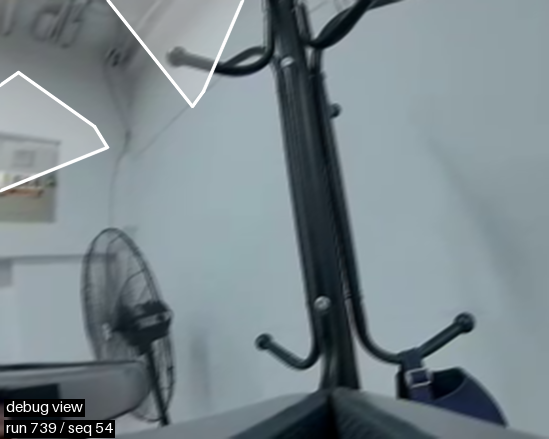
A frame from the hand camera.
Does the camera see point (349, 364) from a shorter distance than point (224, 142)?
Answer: Yes
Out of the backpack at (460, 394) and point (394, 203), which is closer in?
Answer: The backpack at (460, 394)
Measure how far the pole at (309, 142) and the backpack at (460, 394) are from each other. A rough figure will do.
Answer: 29 cm
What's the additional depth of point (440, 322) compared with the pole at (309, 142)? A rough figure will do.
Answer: 37 cm
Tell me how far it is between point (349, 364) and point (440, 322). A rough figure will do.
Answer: 58 cm
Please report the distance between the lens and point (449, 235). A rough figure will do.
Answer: 67 cm
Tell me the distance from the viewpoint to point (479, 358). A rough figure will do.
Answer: 57 cm
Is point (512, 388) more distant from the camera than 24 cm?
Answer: Yes
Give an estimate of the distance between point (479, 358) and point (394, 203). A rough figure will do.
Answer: 50 cm
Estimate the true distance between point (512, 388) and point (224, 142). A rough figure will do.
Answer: 149 cm
